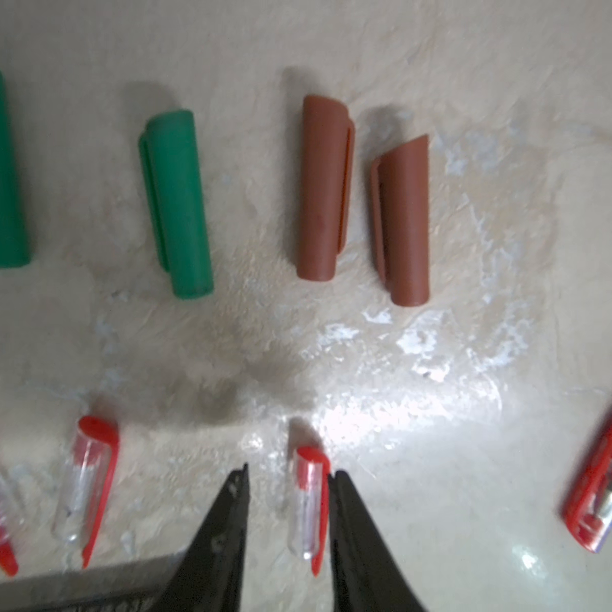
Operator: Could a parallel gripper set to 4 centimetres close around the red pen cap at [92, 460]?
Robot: Yes
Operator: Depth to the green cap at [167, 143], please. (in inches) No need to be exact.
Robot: 3
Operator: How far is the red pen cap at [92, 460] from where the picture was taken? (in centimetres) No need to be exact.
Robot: 10
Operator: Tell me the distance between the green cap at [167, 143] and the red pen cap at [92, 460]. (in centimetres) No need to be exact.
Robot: 9
